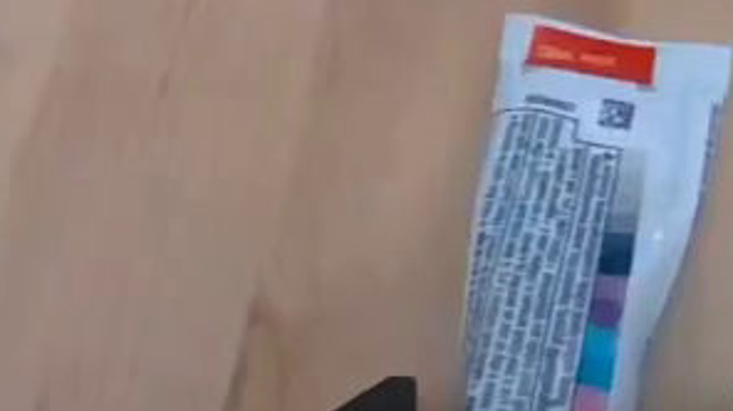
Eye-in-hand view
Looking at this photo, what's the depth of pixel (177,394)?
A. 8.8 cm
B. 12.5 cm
B.
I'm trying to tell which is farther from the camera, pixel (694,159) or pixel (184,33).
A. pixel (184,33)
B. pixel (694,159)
A.
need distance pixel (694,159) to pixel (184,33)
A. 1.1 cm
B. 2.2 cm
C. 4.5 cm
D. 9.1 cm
D.
